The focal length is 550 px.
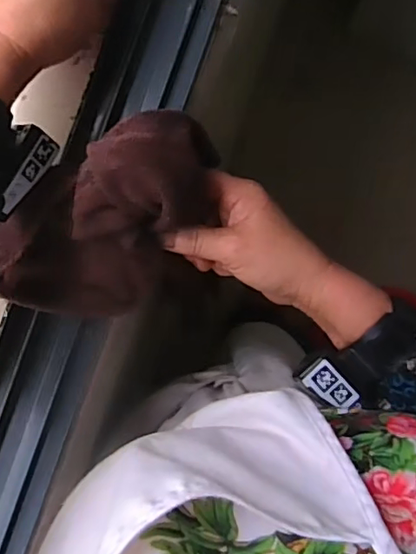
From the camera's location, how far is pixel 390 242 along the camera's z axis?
163.8 cm

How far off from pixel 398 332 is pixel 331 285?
0.059 meters

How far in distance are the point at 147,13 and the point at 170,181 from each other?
15.1cm

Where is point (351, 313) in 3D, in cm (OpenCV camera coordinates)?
(10.3, 2.6, 39.3)

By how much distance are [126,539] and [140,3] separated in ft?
1.182

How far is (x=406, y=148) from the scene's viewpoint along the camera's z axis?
153.9 centimetres

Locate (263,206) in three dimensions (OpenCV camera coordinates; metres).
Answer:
(0.040, -0.052, 0.398)

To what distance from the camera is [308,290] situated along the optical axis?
399mm

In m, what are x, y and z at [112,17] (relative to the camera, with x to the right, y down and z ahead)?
(-0.071, -0.194, 0.410)

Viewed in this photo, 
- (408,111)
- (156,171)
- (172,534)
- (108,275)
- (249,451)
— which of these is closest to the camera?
(172,534)

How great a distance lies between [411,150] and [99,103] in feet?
4.301

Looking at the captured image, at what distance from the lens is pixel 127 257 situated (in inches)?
15.16

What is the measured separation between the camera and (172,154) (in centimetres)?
35.4

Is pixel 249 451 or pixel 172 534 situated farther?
pixel 249 451

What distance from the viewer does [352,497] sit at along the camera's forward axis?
25.3 centimetres

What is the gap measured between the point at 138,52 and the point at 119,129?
0.302ft

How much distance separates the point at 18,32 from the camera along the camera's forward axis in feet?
1.140

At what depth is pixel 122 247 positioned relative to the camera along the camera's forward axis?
379 mm

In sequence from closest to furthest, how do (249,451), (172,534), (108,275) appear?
(172,534), (249,451), (108,275)

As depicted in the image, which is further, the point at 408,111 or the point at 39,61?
the point at 408,111

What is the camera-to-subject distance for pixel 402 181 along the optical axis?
5.160ft

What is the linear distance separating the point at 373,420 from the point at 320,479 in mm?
56

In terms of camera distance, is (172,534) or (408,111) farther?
(408,111)
